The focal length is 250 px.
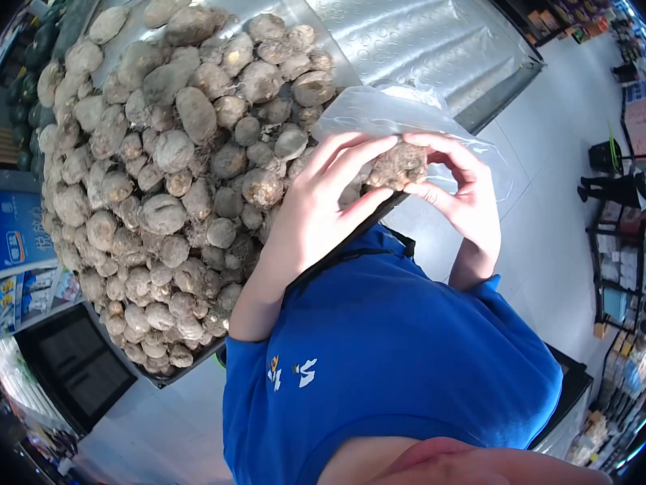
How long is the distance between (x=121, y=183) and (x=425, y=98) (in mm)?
513

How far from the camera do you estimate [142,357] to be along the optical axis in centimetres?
42.6

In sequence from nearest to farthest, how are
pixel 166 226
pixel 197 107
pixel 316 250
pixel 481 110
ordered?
1. pixel 316 250
2. pixel 197 107
3. pixel 166 226
4. pixel 481 110

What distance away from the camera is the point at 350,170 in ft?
0.577

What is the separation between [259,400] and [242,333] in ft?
0.317

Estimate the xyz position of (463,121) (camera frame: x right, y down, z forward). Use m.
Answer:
(0.329, -0.280, 0.462)

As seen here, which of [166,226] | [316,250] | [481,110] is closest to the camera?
[316,250]

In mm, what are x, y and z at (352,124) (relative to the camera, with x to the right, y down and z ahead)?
(28, -113, 217)

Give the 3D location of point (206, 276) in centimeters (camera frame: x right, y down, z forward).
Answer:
(-17.9, 5.4, 34.9)

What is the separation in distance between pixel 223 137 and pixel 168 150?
0.091 metres

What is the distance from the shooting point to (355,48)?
0.342m

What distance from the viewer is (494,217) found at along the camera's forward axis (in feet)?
0.641

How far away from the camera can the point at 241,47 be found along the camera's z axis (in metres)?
0.249

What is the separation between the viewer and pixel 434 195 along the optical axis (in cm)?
19.5

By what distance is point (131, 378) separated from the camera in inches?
59.73

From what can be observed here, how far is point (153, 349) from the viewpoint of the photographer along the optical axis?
42.3cm

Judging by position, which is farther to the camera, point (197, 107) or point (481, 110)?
point (481, 110)

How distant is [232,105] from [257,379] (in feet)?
1.165

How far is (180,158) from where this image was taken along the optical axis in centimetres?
27.6

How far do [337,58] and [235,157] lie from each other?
0.216 m

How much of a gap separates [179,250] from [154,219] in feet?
0.218

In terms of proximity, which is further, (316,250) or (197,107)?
(197,107)
